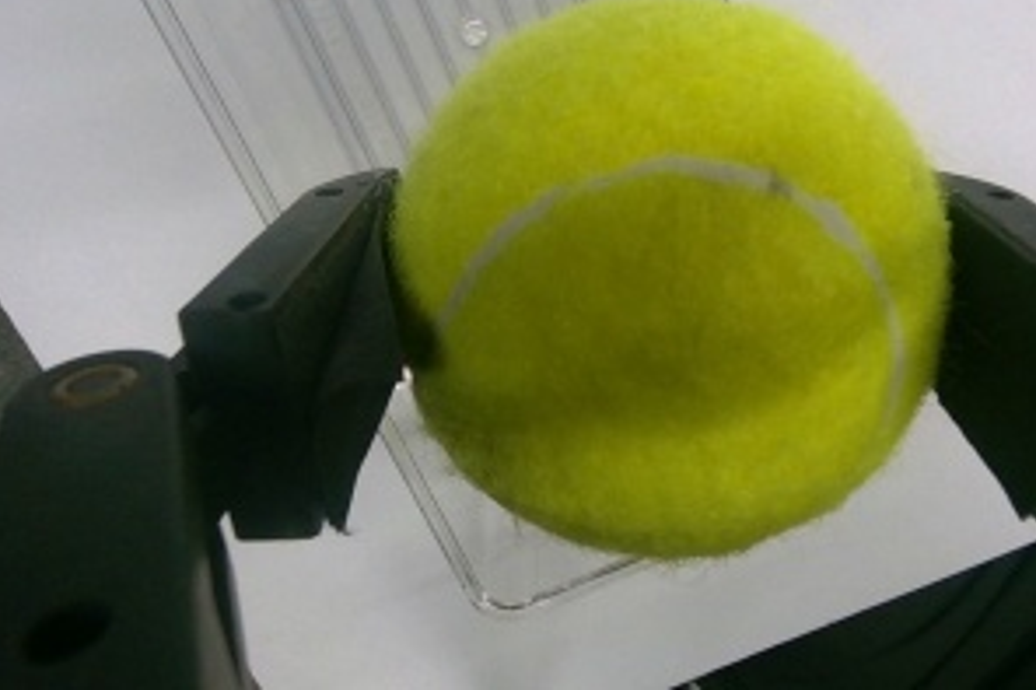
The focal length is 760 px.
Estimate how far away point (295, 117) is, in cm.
20.7
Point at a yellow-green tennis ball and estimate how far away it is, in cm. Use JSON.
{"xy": [670, 225], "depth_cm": 7.9}
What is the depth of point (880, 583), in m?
0.291
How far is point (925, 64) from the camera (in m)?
0.233
